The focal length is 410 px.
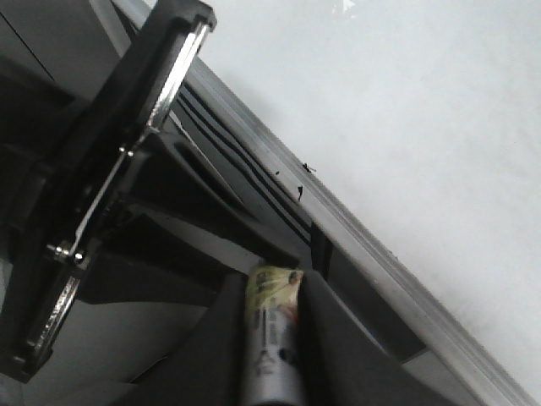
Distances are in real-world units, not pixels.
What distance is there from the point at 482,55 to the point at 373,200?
82 mm

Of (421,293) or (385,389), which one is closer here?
(385,389)

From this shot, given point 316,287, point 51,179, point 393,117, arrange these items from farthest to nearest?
point 393,117 > point 51,179 > point 316,287

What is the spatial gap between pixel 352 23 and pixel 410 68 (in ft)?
0.130

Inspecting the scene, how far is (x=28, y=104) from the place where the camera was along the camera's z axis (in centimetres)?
13.4

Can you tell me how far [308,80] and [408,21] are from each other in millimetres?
61

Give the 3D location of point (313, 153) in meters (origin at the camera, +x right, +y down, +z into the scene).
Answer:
(0.023, -0.023, 0.237)

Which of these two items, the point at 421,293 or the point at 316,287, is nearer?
the point at 316,287

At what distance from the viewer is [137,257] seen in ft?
0.488

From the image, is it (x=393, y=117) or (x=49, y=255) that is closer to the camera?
(x=49, y=255)

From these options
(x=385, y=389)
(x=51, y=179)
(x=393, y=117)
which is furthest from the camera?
(x=393, y=117)

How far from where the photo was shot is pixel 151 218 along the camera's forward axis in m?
0.157

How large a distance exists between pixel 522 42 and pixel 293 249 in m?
0.124

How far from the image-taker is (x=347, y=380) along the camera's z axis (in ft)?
0.218

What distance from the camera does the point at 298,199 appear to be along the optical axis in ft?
0.790

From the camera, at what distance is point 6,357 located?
15.4 cm

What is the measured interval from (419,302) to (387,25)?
5.33 inches

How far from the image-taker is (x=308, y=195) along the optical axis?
0.783 feet

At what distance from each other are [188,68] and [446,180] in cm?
12.4

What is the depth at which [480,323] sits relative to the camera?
0.625ft

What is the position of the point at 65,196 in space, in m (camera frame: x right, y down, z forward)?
(-0.067, 0.001, 0.133)

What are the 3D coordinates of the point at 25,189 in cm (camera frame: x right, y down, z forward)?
(-7.6, -0.1, 12.8)

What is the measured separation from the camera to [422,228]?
20.2cm
